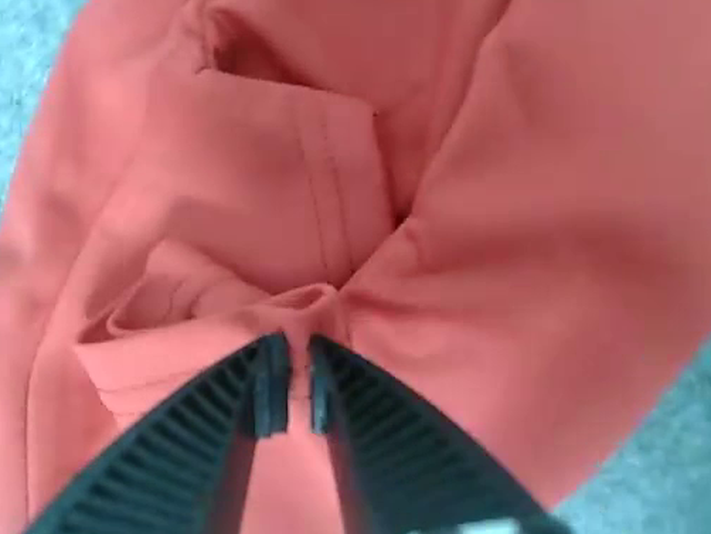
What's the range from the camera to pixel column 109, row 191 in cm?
14.7 cm
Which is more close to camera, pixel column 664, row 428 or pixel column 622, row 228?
pixel column 622, row 228
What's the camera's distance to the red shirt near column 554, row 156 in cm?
13.9 cm
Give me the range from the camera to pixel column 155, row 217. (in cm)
14.3 cm
